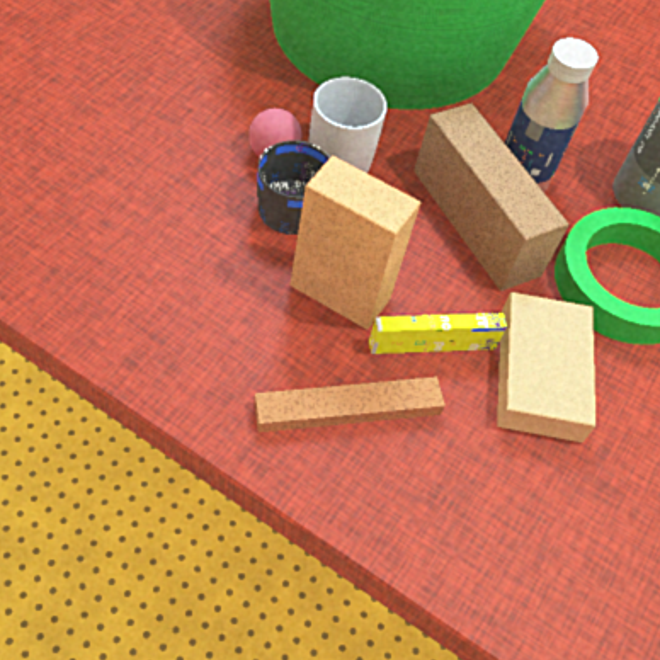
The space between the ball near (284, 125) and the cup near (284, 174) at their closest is 1 cm.
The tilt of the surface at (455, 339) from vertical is 0°.
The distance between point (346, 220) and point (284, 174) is 14 cm.
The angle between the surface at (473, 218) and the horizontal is 90°.
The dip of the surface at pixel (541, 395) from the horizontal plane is 0°.
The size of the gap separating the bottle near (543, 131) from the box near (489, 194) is 2 cm.
